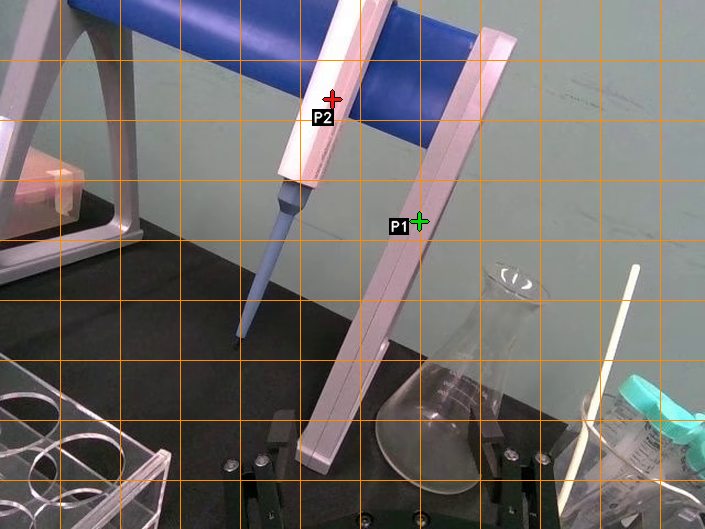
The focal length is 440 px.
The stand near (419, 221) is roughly 22 mm across.
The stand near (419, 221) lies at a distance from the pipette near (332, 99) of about 80 mm.
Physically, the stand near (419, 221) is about 279 mm in length.
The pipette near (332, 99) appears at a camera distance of 226 mm.
